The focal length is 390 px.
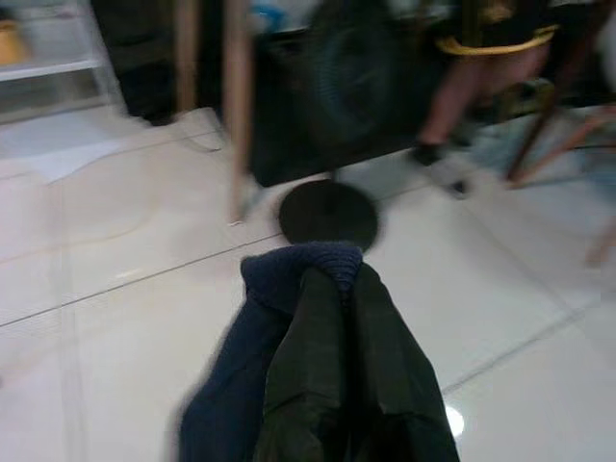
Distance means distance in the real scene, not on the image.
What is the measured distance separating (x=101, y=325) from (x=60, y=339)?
0.280 feet

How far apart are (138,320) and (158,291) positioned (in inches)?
3.38

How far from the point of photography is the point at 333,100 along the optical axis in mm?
844

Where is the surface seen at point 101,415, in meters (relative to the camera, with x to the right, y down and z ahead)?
(-0.420, 0.368, 0.776)

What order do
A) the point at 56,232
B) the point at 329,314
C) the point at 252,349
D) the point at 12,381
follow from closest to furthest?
the point at 329,314 → the point at 252,349 → the point at 12,381 → the point at 56,232

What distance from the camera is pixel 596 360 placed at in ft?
3.035

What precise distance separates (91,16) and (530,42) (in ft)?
4.212

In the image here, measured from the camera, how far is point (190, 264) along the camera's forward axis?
101.8 cm

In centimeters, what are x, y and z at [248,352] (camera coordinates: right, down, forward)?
(-1.7, 3.4, 10.8)

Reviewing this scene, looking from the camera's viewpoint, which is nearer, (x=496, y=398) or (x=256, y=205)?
(x=496, y=398)

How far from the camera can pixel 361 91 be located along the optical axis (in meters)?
0.867

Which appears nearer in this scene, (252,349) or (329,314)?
(329,314)

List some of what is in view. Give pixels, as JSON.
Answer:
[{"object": "garment", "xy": [318, 375]}]

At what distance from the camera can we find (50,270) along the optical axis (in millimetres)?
976

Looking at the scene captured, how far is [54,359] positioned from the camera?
836 mm

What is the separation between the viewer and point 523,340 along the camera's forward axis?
3.115 feet

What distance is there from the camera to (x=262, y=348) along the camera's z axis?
10.8 centimetres

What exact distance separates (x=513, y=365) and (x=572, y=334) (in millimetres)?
193
